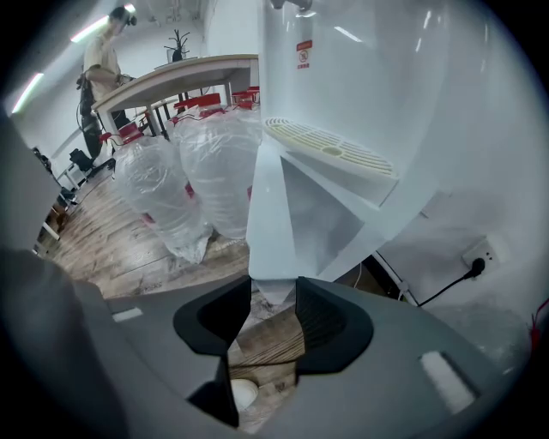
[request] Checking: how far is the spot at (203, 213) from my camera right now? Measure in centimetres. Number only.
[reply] 47.2
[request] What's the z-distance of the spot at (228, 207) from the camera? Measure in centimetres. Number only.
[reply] 42.5
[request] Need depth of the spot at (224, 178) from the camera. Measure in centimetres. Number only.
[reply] 34.1
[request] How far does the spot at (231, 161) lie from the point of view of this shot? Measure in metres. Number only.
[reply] 0.313
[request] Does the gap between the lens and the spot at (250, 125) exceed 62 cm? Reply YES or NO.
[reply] NO.
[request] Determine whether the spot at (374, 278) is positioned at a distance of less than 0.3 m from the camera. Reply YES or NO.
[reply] NO.
